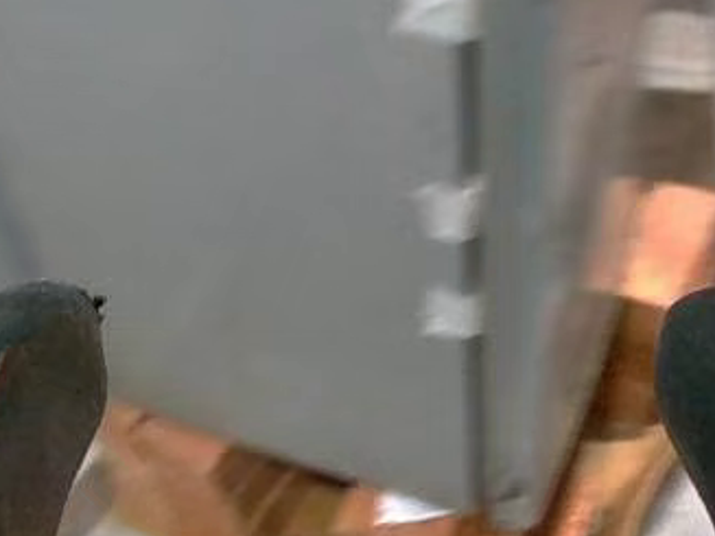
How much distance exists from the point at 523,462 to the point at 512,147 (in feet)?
0.91

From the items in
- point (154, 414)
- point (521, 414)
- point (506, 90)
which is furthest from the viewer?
point (154, 414)

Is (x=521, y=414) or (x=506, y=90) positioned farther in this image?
(x=521, y=414)

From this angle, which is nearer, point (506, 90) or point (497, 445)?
point (506, 90)

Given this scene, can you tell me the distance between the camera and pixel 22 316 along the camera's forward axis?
0.08 meters

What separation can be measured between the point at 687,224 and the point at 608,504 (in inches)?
12.62

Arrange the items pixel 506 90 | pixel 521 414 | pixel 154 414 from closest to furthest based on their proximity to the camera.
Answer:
pixel 506 90 < pixel 521 414 < pixel 154 414

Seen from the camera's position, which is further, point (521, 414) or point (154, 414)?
point (154, 414)

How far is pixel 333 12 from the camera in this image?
1.484 ft

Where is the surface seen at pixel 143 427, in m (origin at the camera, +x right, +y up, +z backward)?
(-0.213, -0.159, -0.874)

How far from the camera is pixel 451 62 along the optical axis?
44.2cm

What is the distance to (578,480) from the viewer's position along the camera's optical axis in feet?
3.00

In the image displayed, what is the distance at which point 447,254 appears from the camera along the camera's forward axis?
527 millimetres

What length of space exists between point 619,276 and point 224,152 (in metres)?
0.48

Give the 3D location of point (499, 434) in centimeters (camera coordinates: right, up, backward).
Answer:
(9.9, -11.7, -62.8)

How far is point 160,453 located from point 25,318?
0.82m

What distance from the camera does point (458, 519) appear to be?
75.0cm

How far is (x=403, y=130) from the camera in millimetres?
482

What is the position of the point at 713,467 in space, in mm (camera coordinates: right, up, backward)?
(36, -20, -92)

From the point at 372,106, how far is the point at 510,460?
30.0cm

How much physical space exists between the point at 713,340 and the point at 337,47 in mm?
395

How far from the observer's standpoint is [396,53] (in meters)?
0.45

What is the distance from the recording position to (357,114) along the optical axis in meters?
0.49
